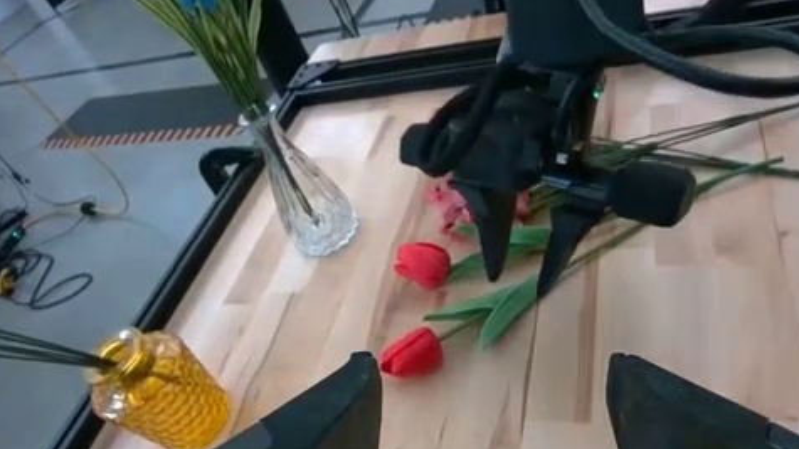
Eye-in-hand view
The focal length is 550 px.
### Width across the red flower at column 421, row 264, please. (Unit: mm)
45 mm

### need width of the yellow vase at column 160, row 396
(Unit: mm)
97 mm

### Which object lies further away from the lens, the yellow vase at column 160, row 396 or the red flower at column 421, row 264?
the red flower

